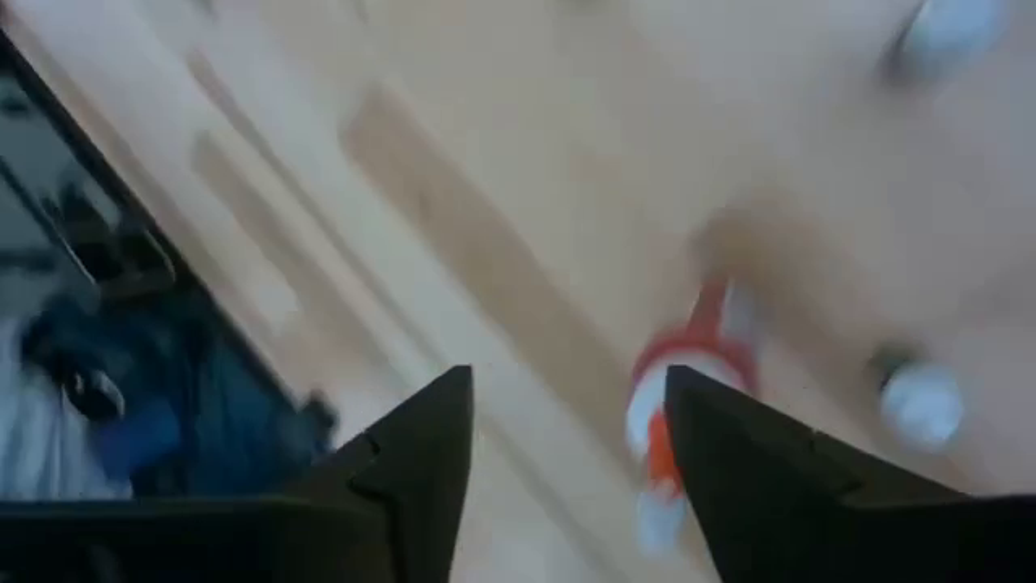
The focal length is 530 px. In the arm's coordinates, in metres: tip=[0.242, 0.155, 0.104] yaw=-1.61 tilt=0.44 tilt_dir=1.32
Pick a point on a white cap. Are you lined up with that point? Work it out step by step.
White cap: at (923, 405)
Going straight down, the gripper lands at: (669, 269)
Gap right in the image ~ 0.082 m
Gap up in the image ~ -0.026 m
Image right, in the arm's axes = (cos(yaw), sin(yaw)) = (cos(-1.61), sin(-1.61)) = (-0.039, -0.999)
Image up, in the arm's axes = (-sin(yaw), cos(yaw)) = (0.999, -0.039)
Move = gap right * image right + gap up * image up = 0.082 * (-0.039, -0.999) + (-0.026) * (0.999, -0.039) = (-0.029, -0.081) m
New position = tip + move = (0.242, 0.155) + (-0.029, -0.081) = (0.213, 0.074) m
Distance to move = sqrt((-0.029)**2 + (-0.081)**2) = 0.086 m
Lined up (within 0.02 m)? 0.086 >= 0.02, so no
